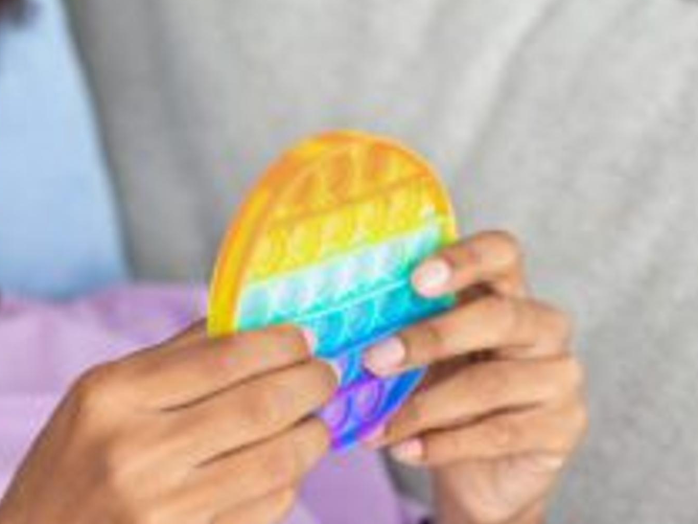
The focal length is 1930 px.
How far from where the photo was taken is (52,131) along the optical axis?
169cm

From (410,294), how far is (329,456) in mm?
396

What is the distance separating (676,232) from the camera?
4.34 ft

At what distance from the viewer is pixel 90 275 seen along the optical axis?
1.69 meters

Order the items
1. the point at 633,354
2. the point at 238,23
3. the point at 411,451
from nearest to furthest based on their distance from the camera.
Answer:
the point at 411,451 → the point at 633,354 → the point at 238,23

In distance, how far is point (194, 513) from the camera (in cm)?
84

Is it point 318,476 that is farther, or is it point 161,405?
point 318,476

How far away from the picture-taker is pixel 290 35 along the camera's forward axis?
5.23ft

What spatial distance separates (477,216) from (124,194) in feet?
1.42

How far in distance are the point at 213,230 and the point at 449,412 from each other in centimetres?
67

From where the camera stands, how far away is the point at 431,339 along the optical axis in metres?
0.98

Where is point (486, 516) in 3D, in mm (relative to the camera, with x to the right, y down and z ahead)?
(82, 152, 1160)

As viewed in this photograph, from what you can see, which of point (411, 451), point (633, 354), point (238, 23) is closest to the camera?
point (411, 451)

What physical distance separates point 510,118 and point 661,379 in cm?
25

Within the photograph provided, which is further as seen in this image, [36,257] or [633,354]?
[36,257]

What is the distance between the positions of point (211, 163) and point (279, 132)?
9 cm

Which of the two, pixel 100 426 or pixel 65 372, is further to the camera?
pixel 65 372

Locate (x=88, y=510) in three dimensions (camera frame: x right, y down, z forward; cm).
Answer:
(-11, 11, 84)

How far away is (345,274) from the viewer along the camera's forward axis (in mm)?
950

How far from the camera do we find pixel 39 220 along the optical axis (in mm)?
1670

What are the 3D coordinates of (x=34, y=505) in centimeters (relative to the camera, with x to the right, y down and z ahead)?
(-14, 11, 87)

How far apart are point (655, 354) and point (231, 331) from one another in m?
0.50

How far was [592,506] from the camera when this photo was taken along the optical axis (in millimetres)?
1334
